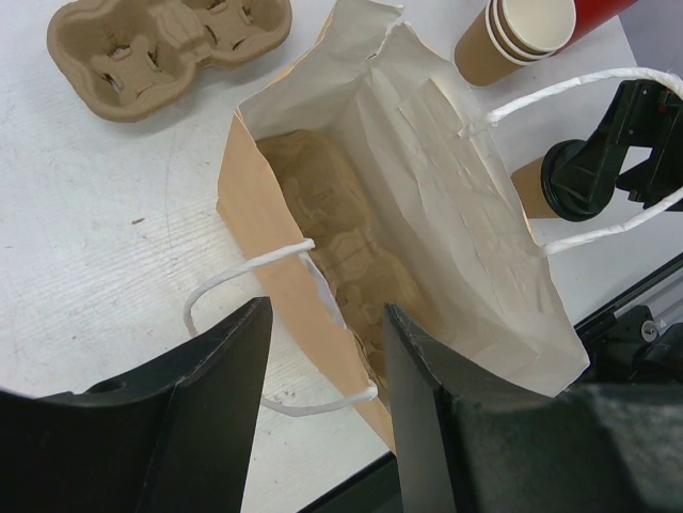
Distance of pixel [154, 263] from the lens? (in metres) About 0.414 meters.
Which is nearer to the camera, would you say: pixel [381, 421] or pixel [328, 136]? Pixel [381, 421].
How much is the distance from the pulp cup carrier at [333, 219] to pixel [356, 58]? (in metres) About 0.141 meters.
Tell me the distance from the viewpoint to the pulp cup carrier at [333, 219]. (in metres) About 0.354 meters.
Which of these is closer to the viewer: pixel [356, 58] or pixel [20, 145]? Pixel [356, 58].
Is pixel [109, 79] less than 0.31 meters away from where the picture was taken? No.
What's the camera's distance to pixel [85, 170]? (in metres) About 0.400 meters.
